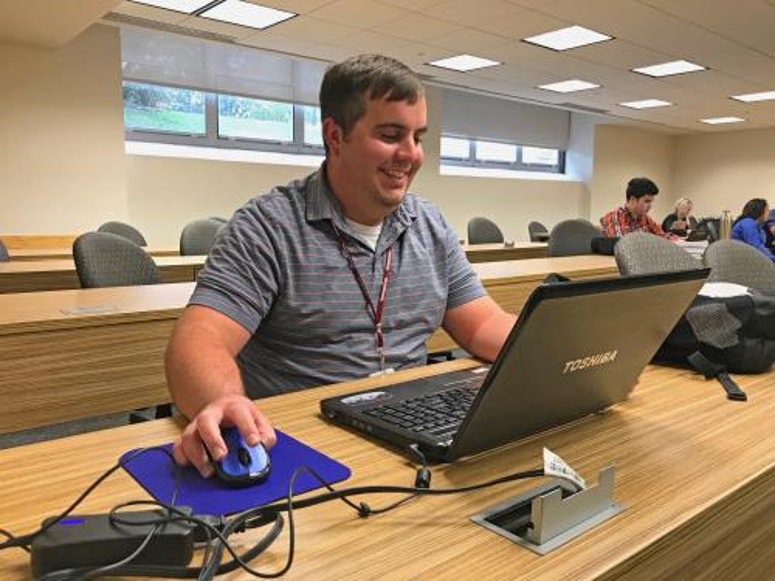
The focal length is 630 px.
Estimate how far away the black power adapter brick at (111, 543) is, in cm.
49.9
